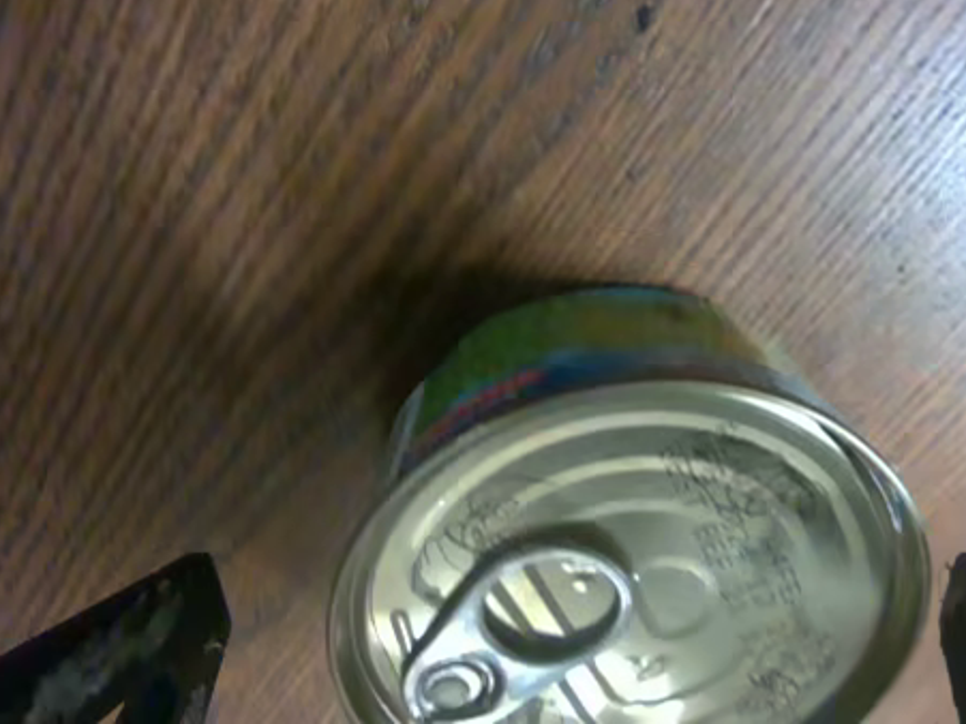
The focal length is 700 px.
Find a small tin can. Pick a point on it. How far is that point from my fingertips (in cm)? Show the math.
Where the fingertips would meet: pixel (587, 591), depth ~ 9.5 cm
Small tin can: pixel (641, 551), depth ~ 8.7 cm
Ahead = object depth - fingertip depth = 8.7 - 9.5 = -0.8 cm
Right of the fingertips ~ 0.7 cm
Down from the fingertips ~ -0.8 cm
Straight-line distance = sqrt(ahead**2 + right**2 + down**2) = sqrt((-0.8)**2 + 0.7**2 + (-0.8)**2) = 1.3 cm
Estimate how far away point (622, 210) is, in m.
0.10
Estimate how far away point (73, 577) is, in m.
0.12
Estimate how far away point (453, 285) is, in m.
0.10
